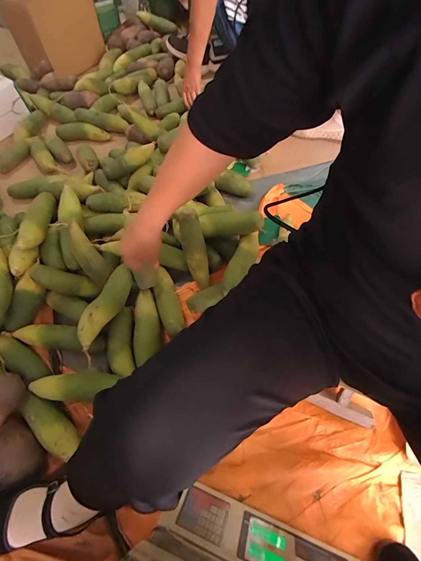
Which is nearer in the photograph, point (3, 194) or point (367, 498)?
point (367, 498)

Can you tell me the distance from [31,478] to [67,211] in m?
0.573

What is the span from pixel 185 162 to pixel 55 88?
1.315 metres

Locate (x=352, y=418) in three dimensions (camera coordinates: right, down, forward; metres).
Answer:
(0.288, 0.282, 0.589)

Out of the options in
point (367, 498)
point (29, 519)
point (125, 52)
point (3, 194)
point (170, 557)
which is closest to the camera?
point (170, 557)

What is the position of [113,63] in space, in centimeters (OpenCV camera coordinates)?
(-47.4, -106.2, 141.2)

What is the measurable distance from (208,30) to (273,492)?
4.248 ft

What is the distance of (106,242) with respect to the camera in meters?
0.767

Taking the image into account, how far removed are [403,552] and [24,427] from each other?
69.9cm

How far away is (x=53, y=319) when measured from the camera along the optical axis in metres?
0.718

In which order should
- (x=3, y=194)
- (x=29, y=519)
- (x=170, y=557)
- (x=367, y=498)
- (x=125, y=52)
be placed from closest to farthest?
(x=170, y=557) < (x=29, y=519) < (x=367, y=498) < (x=3, y=194) < (x=125, y=52)

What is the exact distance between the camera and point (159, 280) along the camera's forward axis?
0.713m

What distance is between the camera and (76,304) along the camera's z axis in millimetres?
709

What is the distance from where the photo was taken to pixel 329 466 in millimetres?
545

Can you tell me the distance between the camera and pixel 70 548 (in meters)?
0.502

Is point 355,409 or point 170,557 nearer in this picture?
point 170,557

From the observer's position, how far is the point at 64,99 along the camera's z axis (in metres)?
1.183

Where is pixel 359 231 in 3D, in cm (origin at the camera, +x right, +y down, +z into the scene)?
(12.5, -4.1, 24.3)

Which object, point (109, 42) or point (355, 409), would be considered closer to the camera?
point (355, 409)

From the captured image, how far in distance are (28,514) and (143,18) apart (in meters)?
2.065

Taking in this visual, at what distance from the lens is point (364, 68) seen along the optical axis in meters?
0.170

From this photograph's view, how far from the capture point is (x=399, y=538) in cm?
50.2

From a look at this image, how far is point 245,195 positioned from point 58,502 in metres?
0.861
